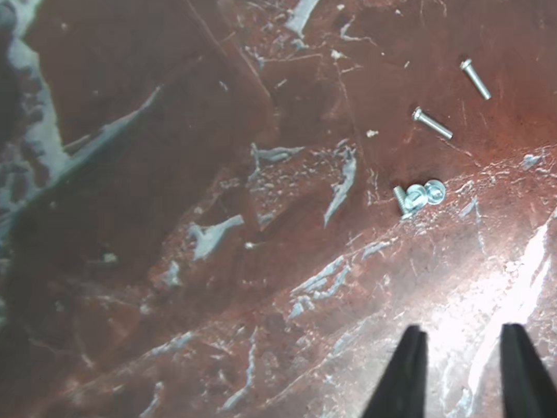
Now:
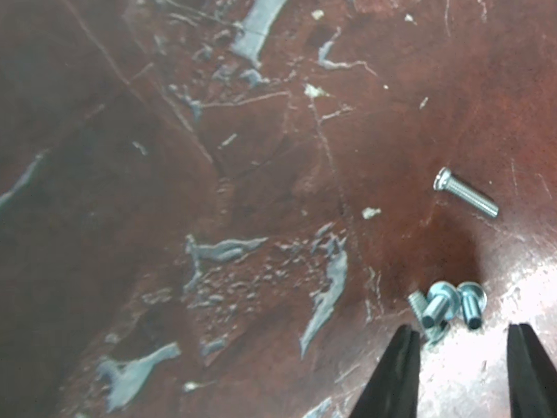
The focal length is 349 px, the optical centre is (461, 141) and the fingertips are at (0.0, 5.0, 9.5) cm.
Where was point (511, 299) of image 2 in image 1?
[462, 193]
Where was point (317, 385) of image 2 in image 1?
[334, 247]
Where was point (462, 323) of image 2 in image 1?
[430, 207]
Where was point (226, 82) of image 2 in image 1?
[281, 46]
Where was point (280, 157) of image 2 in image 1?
[314, 95]
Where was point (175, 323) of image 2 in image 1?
[241, 201]
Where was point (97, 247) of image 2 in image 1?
[192, 149]
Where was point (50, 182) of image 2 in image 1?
[164, 105]
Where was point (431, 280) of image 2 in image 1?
[410, 178]
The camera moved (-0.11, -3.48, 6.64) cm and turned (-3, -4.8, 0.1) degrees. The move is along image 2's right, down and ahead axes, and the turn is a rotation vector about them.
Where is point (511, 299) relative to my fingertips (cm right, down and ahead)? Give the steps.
Same point in image 1: (462, 193)
Lens distortion: small
Corrected for the turn = (462, 193) rotated by (3, 4.8, -0.1) degrees = (491, 175)
Parallax in y = 175 - 299 = -124 px
Pixels from centre = 175 - 141 = 34 px
Depth = (focal length * move down - pixels from centre * move ahead) / parallax = (349 * (-3.48) - 34 * 6.64) / (-124) = (-1214.52 - 225.76) / (-124) = -1440.28 / (-124) = 11.6 cm
Right of the camera ~ 1.6 cm
Down from the camera ~ 4.9 cm
Offset = (right, down, depth) - fingertips = (1.6, 4.9, 11.6) - (0.0, 5.0, 9.5) = (1.6, -0.1, 2.1) cm
Would closing now pinch that exact spot? no
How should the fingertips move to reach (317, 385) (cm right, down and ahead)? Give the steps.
Same point in image 1: (334, 247)
Lens distortion: small
Corrected for the turn = (334, 247) rotated by (3, 4.8, -0.1) degrees = (368, 225)
Parallax in y = 225 - 385 = -160 px
Pixels from centre = 225 - 141 = 84 px
Depth = (focal length * move down - pixels from centre * move ahead) / parallax = (349 * (-3.48) - 84 * 6.64) / (-160) = (-1214.52 - 557.76) / (-160) = -1772.28 / (-160) = 11.1 cm
Right of the camera ~ -4.6 cm
Down from the camera ~ 7.3 cm
Offset = (right, down, depth) - fingertips = (-4.6, 7.3, 11.1) - (0.0, 5.0, 9.5) = (-4.6, 2.3, 1.6) cm
Would closing now pinch that exact spot? no
